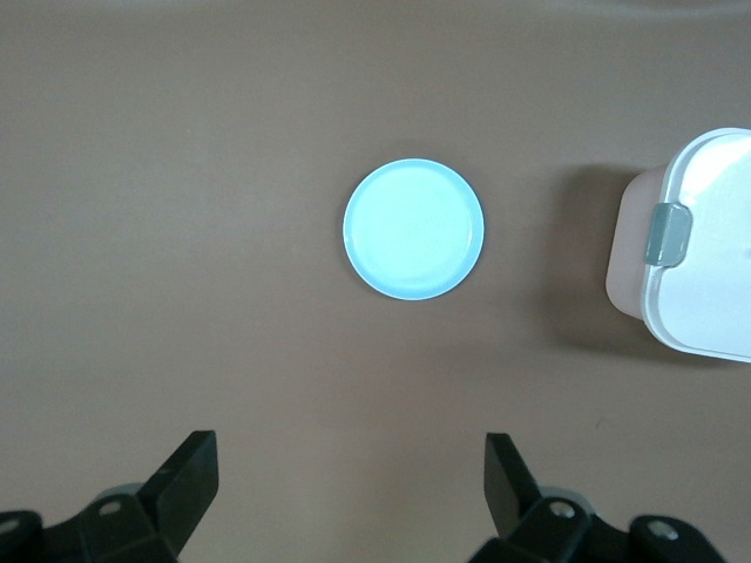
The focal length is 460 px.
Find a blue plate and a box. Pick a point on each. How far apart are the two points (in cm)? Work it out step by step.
Blue plate: at (413, 229), depth ≈ 61.5 cm
Box: at (704, 236), depth ≈ 46.9 cm
Difference in the image plane ≈ 29.3 cm
Depth difference = 61.5 - 46.9 = 14.6 cm
Total distance = √(difference in the image plane² + depth difference²) = √(29.3² + 14.6²) = 32.7 cm
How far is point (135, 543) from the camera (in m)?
0.087
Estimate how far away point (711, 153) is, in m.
0.457
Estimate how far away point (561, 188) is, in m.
0.617
